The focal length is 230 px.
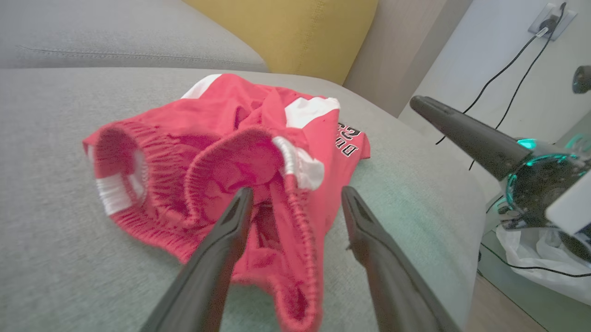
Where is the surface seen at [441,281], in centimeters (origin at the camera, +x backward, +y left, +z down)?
(-20.8, -13.7, 9.9)

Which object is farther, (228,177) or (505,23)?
(505,23)

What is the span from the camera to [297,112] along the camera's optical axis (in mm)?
224

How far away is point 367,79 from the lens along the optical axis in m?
0.825

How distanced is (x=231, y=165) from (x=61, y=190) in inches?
4.07

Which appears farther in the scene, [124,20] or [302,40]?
[302,40]

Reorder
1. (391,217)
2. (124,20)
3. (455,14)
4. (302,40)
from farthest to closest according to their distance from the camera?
(455,14)
(302,40)
(124,20)
(391,217)

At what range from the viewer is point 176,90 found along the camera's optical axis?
26.0 cm

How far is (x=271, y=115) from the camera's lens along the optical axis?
0.188 metres

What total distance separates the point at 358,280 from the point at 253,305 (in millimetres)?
82

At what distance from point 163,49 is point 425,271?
59.1 centimetres

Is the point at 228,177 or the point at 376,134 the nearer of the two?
the point at 228,177

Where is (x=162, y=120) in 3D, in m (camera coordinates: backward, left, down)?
(-0.159, 0.094, -0.040)

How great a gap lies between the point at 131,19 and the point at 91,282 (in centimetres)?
59.9

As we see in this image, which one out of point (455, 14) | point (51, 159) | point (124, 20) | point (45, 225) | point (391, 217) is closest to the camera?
point (45, 225)

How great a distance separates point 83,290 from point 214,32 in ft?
2.435

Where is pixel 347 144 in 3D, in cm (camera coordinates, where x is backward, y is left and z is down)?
(-23.8, -5.5, -3.4)

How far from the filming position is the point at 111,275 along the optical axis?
0.357ft

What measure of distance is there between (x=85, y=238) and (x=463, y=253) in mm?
336

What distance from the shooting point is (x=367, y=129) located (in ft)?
1.308

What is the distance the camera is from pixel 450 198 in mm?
331

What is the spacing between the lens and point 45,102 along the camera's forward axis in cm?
17.5

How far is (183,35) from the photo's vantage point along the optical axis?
1.711 feet
